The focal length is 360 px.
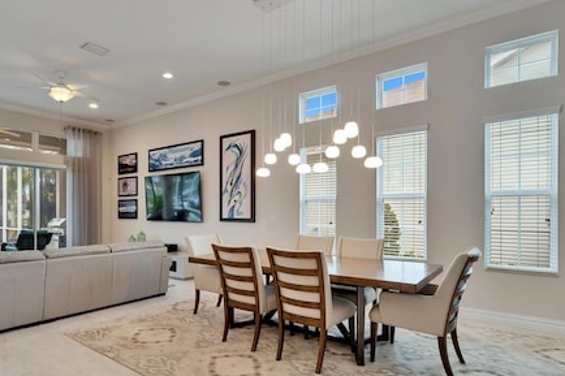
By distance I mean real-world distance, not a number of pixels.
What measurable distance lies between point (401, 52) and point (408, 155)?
1269 millimetres

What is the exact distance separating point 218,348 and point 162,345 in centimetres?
50

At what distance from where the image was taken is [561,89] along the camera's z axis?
151 inches

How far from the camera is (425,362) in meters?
2.97

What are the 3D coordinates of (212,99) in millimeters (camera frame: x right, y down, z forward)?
(-1289, -1596, 6470)

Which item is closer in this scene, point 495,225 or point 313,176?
point 495,225

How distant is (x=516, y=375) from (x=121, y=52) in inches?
209

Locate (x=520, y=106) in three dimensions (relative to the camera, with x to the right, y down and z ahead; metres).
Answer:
(2.37, -0.82, 4.00)

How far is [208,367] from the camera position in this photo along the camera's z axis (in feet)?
8.83

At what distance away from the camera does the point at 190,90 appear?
6265 millimetres

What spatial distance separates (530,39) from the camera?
404 centimetres

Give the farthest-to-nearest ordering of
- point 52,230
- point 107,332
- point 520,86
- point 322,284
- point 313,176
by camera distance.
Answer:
1. point 52,230
2. point 313,176
3. point 520,86
4. point 107,332
5. point 322,284

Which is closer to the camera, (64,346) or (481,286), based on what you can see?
(64,346)

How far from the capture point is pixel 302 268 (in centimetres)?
273

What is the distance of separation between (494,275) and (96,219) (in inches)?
294

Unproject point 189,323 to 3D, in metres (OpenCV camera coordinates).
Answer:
(-1.00, 1.44, 3.69)

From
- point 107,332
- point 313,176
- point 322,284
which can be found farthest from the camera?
point 313,176

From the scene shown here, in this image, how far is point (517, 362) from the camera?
3036mm

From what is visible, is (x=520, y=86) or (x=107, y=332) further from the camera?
(x=520, y=86)

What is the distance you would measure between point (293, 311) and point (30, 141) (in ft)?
22.8

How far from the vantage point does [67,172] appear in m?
7.39

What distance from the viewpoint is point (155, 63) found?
504 cm

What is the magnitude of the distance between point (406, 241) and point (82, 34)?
15.1ft
